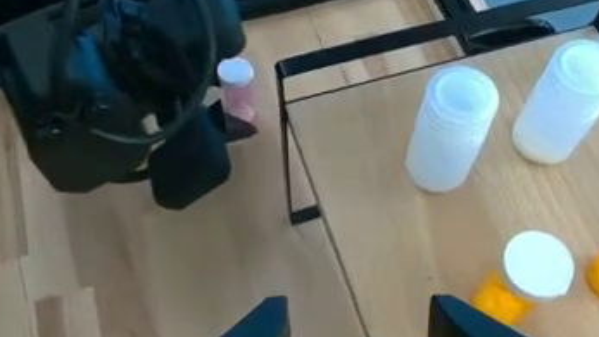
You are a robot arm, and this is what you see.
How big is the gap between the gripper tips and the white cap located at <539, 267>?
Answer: The white cap located at <539, 267> is 12.3 cm away.
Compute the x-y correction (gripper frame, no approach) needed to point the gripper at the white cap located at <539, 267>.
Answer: Aligning the claw with the white cap located at <539, 267> in the gripper's frame takes 7.3 cm to the right and 3.3 cm down.
